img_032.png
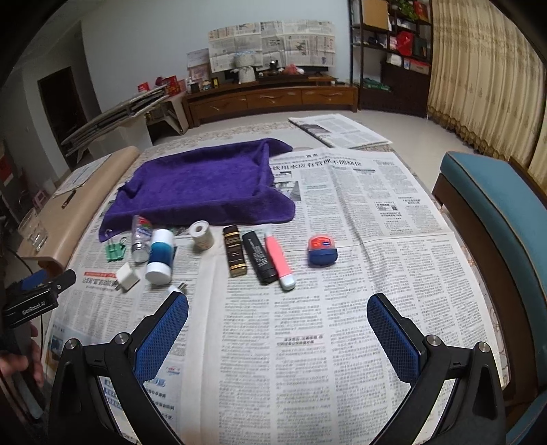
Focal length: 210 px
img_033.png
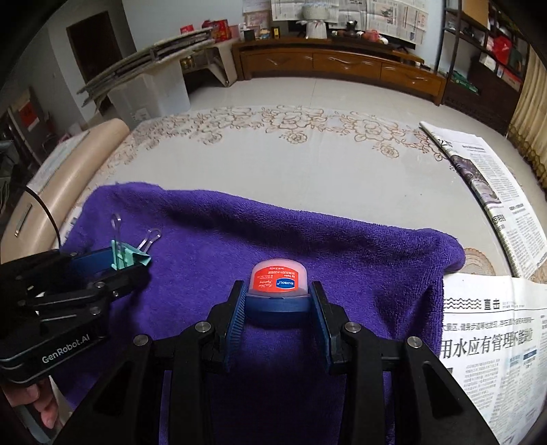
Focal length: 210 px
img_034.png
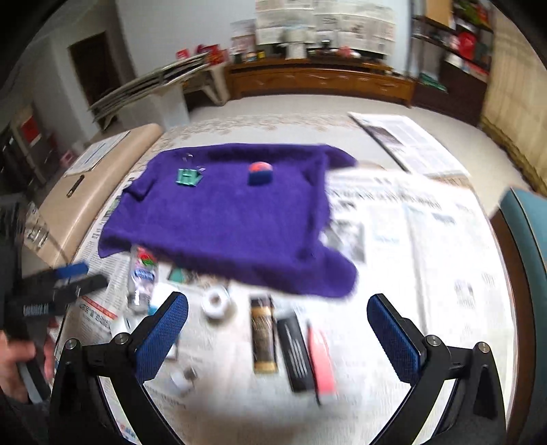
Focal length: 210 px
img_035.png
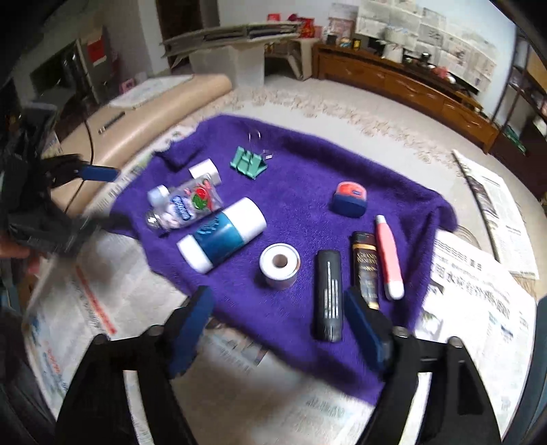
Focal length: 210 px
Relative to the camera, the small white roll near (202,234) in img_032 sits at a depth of 268 mm.
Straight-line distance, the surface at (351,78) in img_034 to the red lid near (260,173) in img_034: 1888 mm.
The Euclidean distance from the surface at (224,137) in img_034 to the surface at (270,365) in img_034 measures 445 mm.
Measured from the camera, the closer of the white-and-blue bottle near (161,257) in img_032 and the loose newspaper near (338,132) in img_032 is the white-and-blue bottle.
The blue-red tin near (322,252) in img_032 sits 245 mm from the camera.
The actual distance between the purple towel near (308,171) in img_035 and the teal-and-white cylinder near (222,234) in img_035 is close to 139 mm.
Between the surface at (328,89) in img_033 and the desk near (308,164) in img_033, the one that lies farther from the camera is the surface at (328,89) in img_033.
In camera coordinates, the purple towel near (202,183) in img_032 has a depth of 392 mm.
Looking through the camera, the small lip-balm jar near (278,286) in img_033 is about 107 mm away.
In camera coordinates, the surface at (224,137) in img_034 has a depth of 433 mm.
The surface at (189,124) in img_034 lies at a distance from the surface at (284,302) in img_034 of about 573 mm.
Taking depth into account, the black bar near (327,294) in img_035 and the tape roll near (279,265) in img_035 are 45 mm apart.
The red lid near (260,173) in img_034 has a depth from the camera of 298 mm.
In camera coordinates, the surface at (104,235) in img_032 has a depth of 323 mm.
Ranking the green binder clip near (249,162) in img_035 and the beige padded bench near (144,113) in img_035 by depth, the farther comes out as the beige padded bench.
